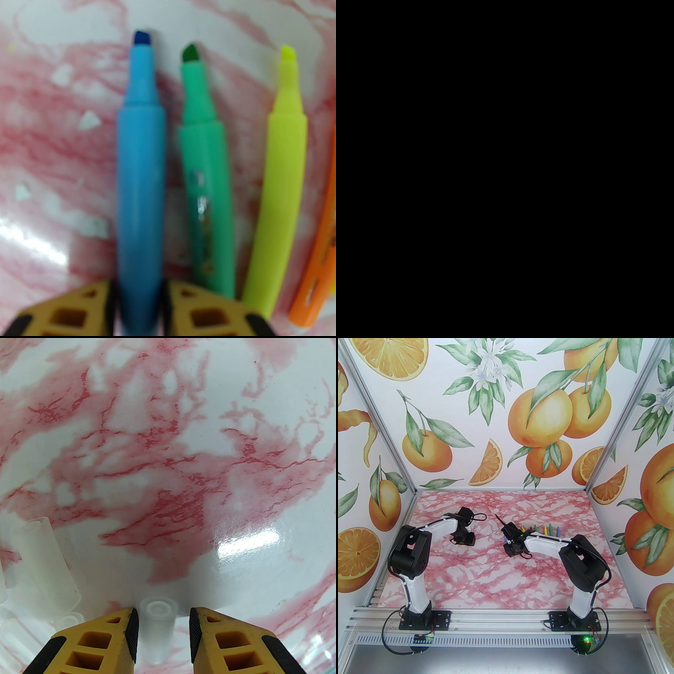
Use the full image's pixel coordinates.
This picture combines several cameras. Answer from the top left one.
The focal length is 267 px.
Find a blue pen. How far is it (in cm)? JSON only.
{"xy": [141, 194], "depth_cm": 7.6}
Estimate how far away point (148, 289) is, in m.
0.08
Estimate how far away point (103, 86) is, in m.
0.09
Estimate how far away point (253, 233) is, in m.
0.09
